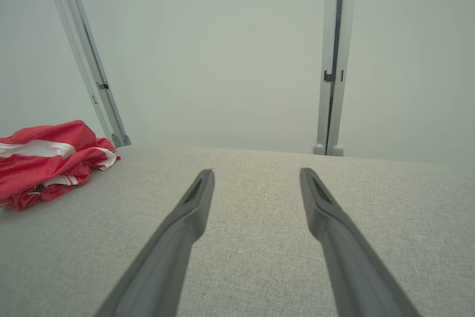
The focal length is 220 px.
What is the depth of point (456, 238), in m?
0.251
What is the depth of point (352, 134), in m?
0.772
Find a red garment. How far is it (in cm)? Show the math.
Pixel: (41, 161)
Endpoints: (26, 128), (51, 199)
Size in pixels = √((51 − 26)² + (199 − 128)²) = 75 px
True size ≈ 13.9 cm
Distance from the camera = focal length × true size ÷ size in pixels = 220 × 13.9 ÷ 75 = 40.8 cm
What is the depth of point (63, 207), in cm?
37.7
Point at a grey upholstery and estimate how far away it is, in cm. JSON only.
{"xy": [441, 218], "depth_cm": 28.0}
